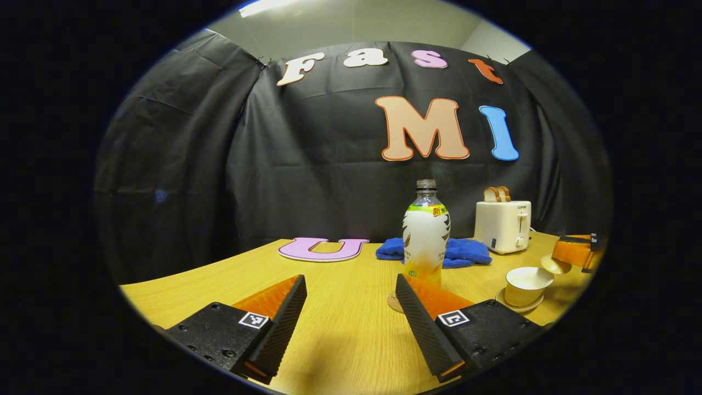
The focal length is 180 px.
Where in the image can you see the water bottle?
(426,230)

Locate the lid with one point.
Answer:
(553, 264)

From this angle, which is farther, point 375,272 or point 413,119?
point 413,119

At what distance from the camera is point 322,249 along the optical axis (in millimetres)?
587

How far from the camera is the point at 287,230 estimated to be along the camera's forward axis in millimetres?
766

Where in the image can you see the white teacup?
(525, 284)

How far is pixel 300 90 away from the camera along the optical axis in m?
0.71

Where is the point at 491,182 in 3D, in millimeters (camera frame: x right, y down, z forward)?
(620, -94, 602)

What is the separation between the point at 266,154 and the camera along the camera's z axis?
2.505 ft

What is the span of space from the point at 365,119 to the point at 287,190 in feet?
1.63

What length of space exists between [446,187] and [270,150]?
2.700 ft

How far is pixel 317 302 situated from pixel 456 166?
2.336 ft

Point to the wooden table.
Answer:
(340, 334)

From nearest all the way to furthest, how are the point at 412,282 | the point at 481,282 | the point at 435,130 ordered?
the point at 412,282
the point at 481,282
the point at 435,130

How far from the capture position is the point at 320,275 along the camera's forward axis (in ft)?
1.20

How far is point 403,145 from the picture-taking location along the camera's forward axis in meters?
0.65

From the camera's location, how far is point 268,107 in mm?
749

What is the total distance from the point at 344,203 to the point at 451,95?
2.601ft

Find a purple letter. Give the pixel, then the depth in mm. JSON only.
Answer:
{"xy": [301, 249], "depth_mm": 569}

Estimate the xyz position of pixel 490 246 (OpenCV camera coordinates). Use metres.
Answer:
(0.438, 0.163, 0.415)

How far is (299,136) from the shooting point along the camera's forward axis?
733 mm

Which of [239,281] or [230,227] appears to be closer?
[239,281]
